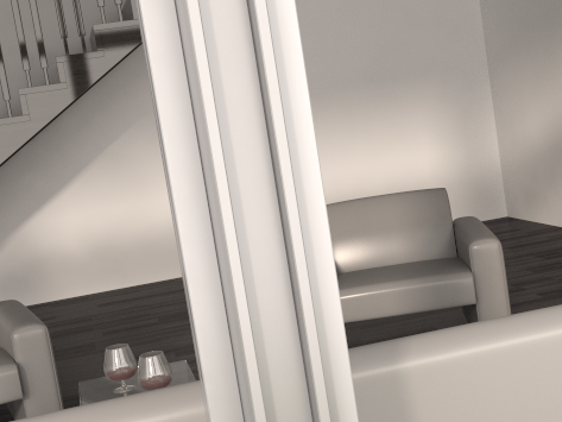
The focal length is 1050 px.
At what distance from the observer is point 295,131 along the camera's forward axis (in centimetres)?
164

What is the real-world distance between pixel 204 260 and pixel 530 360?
916 millimetres

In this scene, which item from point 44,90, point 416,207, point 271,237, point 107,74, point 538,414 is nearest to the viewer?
point 271,237

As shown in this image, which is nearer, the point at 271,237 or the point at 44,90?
the point at 271,237

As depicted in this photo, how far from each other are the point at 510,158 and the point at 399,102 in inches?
40.5

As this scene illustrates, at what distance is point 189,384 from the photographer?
2193mm

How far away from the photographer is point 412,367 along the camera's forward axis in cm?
221

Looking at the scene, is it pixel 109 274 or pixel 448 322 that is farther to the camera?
pixel 109 274

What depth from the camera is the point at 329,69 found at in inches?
336

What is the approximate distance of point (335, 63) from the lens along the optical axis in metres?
8.53

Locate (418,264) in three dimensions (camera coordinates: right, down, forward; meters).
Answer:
(0.65, 0.25, 4.94)

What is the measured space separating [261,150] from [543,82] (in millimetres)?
6544

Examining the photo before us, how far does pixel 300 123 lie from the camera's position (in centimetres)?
164

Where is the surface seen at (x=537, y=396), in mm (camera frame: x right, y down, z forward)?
(575, 416, 2324)

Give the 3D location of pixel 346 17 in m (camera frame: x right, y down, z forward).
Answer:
(0.53, -1.57, 8.52)

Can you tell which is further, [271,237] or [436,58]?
[436,58]

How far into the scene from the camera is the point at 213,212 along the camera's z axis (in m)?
1.66

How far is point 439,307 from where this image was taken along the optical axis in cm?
455

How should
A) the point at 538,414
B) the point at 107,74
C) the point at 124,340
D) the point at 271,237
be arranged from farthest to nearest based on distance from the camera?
the point at 107,74 → the point at 124,340 → the point at 538,414 → the point at 271,237

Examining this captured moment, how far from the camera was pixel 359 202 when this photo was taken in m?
5.30

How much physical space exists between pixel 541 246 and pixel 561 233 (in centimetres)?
48

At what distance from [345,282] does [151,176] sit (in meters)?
3.85

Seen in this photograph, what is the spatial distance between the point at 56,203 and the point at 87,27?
4.46 ft
